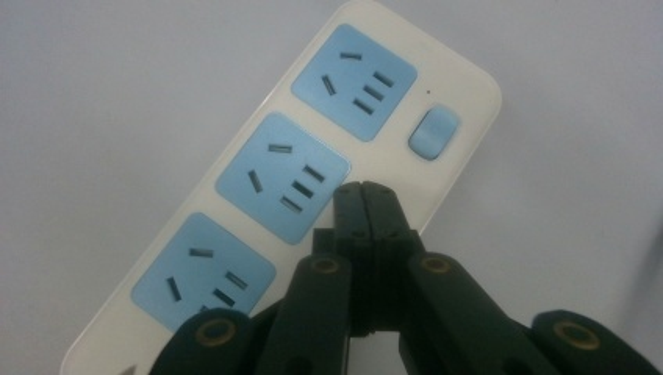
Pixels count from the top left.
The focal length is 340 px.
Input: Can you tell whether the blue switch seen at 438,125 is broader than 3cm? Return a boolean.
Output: False
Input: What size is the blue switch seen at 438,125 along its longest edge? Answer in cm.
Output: 1.8cm.
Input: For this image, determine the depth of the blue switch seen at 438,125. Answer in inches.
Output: About 4.3in from the camera.
